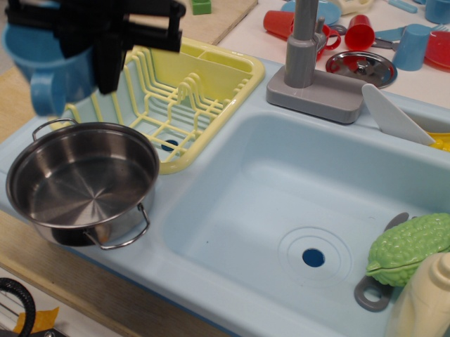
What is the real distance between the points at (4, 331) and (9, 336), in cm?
0.5
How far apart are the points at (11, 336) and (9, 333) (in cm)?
0.3
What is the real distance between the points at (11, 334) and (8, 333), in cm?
0.2
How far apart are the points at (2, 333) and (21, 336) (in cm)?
1.2
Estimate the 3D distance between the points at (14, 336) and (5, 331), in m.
0.008
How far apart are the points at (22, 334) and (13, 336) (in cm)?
0.6
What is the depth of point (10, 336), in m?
0.256
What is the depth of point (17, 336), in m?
0.256
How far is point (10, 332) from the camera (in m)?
0.258
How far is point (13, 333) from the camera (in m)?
0.257
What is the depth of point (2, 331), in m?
0.258
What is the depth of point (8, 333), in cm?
25.7
